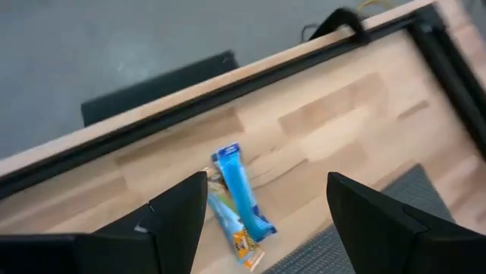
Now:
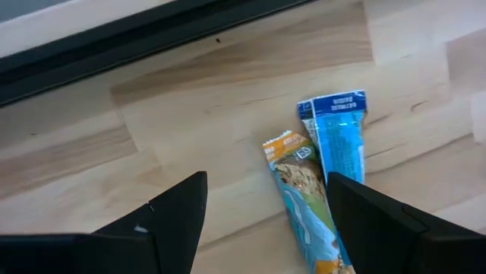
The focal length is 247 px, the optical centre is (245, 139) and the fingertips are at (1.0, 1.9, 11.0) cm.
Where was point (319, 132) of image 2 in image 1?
[222, 166]
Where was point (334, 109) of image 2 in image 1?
[226, 153]
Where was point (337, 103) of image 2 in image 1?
[227, 150]
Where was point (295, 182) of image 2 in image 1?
[212, 190]
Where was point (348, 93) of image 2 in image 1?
[232, 145]
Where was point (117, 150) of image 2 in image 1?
[117, 190]
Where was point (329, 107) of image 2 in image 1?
[224, 153]
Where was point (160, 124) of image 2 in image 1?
[141, 173]
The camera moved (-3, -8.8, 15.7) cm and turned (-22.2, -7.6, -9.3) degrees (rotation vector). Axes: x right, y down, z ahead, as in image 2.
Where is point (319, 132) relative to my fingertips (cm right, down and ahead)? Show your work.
Same point in image 1: (222, 166)
Lens distortion: small
With the camera's turn undone = (222, 166) rotated by (22.2, 7.6, 9.3) degrees = (259, 67)
Shift in y = 67 − 132 = -65 px
Pixels from centre = 67 − 139 = -72 px
Depth = (focal length × move down − pixels from centre × move ahead) ÷ shift = (247 × (-8.8) − (-72) × 15.7) ÷ (-65) = (-2173.6 − (-1130.4)) ÷ (-65) = -1043.2 ÷ (-65) = 16.0 cm
Right of the camera = (x − centre x) × depth ÷ focal length = (319 − 245) × 16.0 ÷ 247 = 4.8 cm
Down from the camera = (y − centre y) × depth ÷ focal length = (132 − 139) × 16.0 ÷ 247 = -0.5 cm
Offset = (right, down, depth) − fingertips = (4.8, -0.5, 16.0) − (1.0, 1.9, 11.0) = (3.8, -2.4, 5.0) cm
If I closed now, would that point be between the fingertips? no
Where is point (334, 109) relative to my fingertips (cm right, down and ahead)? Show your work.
Same point in image 1: (226, 153)
Lens distortion: small
With the camera's turn undone = (226, 153) rotated by (22.2, 7.6, 9.3) degrees = (265, 54)
Shift in x = 265 − 334 = -69 px
Pixels from centre = 265 − 245 = 20 px
Depth = (focal length × move right − pixels from centre × move ahead) ÷ shift = (247 × (-3) − 20 × 15.7) ÷ (-69) = (-741 − 314) ÷ (-69) = -1055 ÷ (-69) = 15.3 cm
Right of the camera = (x − centre x) × depth ÷ focal length = (334 − 245) × 15.3 ÷ 247 = 5.5 cm
Down from the camera = (y − centre y) × depth ÷ focal length = (109 − 139) × 15.3 ÷ 247 = -1.9 cm
Offset = (right, down, depth) − fingertips = (5.5, -1.9, 15.3) − (1.0, 1.9, 11.0) = (4.5, -3.8, 4.3) cm
If I closed now, would that point be between the fingertips? no
